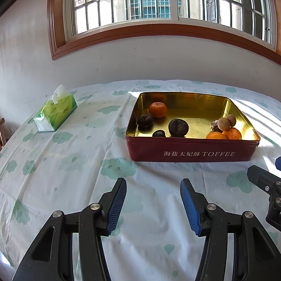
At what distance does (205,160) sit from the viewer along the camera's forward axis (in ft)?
0.65

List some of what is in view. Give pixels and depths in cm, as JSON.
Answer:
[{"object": "orange", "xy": [158, 110], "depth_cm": 29.3}, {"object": "green tissue pack", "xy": [55, 112], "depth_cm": 32.1}, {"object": "red toffee tin", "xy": [192, 153], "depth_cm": 19.1}]

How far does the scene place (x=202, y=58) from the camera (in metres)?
0.53

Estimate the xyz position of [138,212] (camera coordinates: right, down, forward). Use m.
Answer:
(-0.004, 0.092, 0.154)

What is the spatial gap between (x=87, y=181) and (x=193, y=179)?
168 mm

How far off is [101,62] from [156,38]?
327 mm

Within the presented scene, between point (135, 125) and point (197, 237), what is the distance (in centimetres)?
22.6

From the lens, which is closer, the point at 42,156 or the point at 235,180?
the point at 235,180

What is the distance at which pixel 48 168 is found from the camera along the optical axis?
22.5cm

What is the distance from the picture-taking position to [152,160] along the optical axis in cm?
21.4

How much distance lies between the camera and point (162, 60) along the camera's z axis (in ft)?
1.91

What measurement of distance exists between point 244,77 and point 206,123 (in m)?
0.58

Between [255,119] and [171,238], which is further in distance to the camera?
[255,119]

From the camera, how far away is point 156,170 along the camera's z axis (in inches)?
7.99

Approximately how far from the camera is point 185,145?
18.4 cm

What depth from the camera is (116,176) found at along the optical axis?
0.20 meters

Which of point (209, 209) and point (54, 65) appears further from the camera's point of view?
point (54, 65)

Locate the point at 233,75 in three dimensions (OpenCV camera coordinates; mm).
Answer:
(497, -366, 533)
